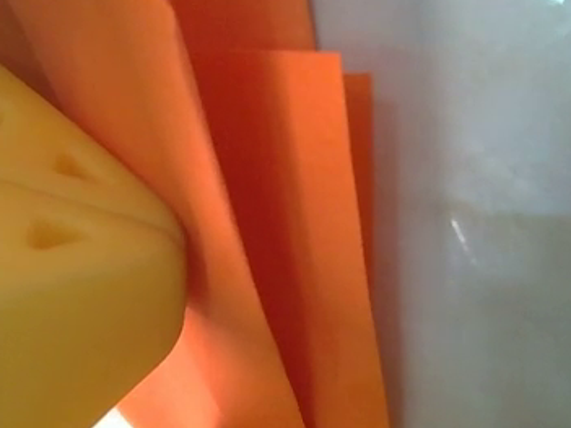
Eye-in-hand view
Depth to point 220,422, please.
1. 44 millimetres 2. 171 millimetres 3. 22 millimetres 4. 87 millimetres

4.

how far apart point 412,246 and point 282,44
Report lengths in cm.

2.5 centimetres

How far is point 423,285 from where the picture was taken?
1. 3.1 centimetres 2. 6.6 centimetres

2.

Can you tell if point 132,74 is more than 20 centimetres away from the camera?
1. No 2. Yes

1.

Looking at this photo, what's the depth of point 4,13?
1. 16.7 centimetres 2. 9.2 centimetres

2.

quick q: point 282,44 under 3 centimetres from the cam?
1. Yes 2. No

2.

